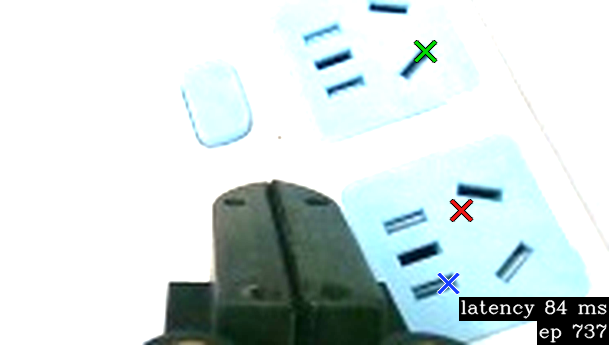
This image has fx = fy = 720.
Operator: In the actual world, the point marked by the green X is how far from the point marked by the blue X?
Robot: About 5 centimetres
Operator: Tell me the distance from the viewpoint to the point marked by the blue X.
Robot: About 13 centimetres
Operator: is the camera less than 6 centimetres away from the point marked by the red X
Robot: Nope
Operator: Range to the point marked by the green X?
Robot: About 15 centimetres
